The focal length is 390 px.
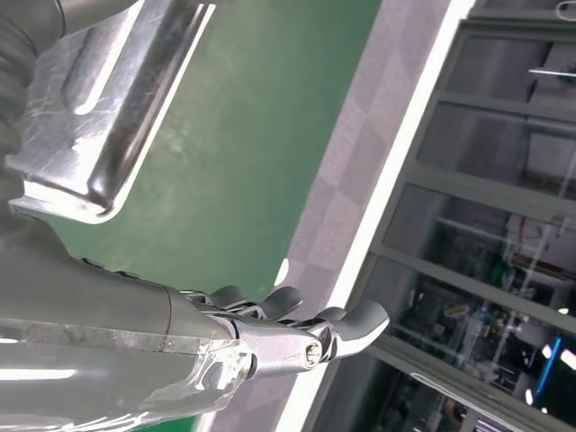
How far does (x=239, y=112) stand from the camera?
49.3 centimetres

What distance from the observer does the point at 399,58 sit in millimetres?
2288

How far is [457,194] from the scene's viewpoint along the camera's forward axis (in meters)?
2.592

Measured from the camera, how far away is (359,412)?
113.49 inches

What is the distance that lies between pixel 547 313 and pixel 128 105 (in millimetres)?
2607

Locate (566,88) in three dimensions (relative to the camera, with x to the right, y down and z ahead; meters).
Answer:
(1.763, -0.807, 2.455)

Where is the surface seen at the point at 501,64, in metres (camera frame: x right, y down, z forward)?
(1.453, -1.032, 2.641)

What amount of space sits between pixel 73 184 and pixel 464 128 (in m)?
2.899

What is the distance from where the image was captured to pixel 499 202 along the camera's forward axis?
8.117 feet

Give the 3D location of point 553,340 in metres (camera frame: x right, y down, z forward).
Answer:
(1.610, 0.756, 2.331)

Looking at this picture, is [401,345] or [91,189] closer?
[91,189]

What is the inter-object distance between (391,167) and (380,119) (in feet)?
1.376

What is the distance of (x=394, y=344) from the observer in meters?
2.646

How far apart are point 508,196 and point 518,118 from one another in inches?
22.98

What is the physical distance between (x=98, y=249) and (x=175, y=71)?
21.0cm

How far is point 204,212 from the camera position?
502 millimetres

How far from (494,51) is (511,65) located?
150mm

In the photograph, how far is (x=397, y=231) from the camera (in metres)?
2.825

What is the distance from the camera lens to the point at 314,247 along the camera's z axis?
234.1 centimetres

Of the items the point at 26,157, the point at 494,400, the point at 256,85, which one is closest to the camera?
the point at 26,157

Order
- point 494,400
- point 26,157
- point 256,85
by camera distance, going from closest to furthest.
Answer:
1. point 26,157
2. point 256,85
3. point 494,400

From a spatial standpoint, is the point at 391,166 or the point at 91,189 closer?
the point at 91,189

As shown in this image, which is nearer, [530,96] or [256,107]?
[256,107]
